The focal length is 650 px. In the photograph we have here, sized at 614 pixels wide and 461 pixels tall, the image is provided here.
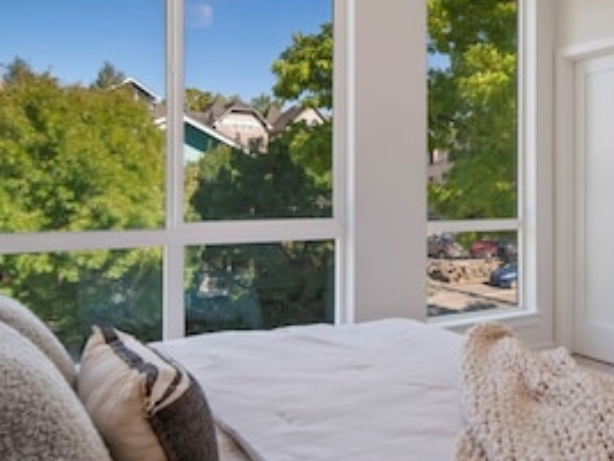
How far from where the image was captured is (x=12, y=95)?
3.22 m

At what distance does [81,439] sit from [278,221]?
2.66m

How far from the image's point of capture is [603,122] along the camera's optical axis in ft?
12.9

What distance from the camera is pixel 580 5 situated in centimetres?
399

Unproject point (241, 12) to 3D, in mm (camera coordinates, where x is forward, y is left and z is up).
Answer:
(3594, 310, 1153)

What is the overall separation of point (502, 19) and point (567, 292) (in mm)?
1943

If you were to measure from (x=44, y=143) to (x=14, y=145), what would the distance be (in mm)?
110

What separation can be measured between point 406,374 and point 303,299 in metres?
1.98

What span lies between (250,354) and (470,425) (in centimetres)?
99

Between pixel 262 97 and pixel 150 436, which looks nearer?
pixel 150 436

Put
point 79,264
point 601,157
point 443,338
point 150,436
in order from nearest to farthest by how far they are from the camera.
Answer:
point 150,436
point 443,338
point 79,264
point 601,157

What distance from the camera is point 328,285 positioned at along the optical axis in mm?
3805

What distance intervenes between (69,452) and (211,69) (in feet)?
9.10

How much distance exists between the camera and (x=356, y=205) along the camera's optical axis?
3.70 meters

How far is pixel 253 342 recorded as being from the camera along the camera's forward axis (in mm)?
2287

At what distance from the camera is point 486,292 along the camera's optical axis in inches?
168

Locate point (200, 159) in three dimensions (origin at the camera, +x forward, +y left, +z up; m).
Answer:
(3.54, 0.50, 0.37)

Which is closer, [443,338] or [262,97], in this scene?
[443,338]

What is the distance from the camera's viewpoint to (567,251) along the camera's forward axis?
4232 mm

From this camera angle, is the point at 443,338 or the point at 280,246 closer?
the point at 443,338

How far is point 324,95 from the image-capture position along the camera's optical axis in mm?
3753

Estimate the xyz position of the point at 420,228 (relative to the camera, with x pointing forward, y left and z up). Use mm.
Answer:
(3834, -686, 15)

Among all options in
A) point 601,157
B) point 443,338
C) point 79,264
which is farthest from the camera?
point 601,157
